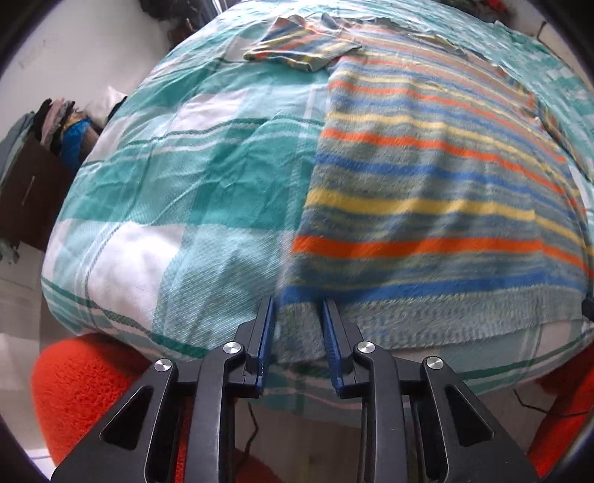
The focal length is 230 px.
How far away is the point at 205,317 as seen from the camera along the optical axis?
10.5cm

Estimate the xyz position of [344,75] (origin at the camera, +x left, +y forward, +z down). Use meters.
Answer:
(-0.051, 0.181, -0.172)

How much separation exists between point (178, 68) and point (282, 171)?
317 mm

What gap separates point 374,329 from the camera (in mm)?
103

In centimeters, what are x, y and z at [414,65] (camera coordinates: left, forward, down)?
(-15.0, 18.9, -22.4)

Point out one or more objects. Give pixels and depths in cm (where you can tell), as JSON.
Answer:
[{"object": "orange fleecy cover", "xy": [93, 383]}, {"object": "dark cabinet", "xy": [30, 186]}, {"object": "striped knit sweater", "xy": [427, 178], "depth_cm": 12.6}]

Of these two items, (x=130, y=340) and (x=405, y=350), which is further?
(x=130, y=340)

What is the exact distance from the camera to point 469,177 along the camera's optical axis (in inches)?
4.78

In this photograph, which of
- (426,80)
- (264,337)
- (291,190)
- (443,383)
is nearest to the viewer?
(443,383)

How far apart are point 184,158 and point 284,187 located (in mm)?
98

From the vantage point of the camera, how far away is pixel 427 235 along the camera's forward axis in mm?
113

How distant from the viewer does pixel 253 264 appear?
115 mm

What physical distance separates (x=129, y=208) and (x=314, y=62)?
0.829 feet

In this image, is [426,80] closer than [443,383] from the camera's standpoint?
No

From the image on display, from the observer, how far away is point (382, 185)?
129mm

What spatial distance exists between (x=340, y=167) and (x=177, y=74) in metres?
0.310

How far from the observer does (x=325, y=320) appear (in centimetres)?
9.9

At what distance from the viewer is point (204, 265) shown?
117mm
